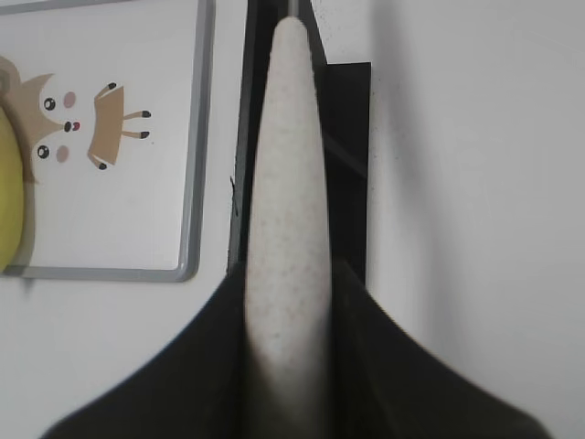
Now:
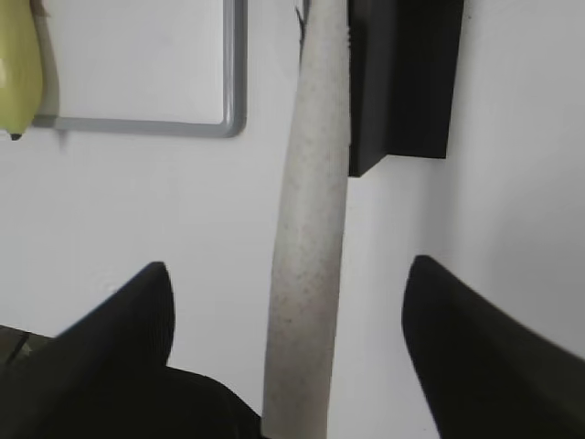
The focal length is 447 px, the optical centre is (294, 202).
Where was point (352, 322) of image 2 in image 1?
out of view
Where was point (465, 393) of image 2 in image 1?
on the gripper
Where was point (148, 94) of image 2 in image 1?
[114, 246]
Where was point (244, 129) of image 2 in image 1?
[196, 275]
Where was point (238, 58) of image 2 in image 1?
[194, 216]
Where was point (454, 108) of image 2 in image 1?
[368, 256]
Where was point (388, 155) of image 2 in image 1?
hidden
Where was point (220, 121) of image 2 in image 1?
[175, 267]
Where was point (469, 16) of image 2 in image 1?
[372, 188]
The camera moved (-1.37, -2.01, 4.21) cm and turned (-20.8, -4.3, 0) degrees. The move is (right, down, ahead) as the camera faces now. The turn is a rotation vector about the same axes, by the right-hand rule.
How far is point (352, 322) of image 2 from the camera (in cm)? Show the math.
In image 1: out of view, so can't triangulate
Estimated depth ≈ 26.8 cm
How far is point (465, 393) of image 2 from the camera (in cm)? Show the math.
In image 1: it moves with the camera, so can't triangulate
Estimated depth ≈ 8.6 cm
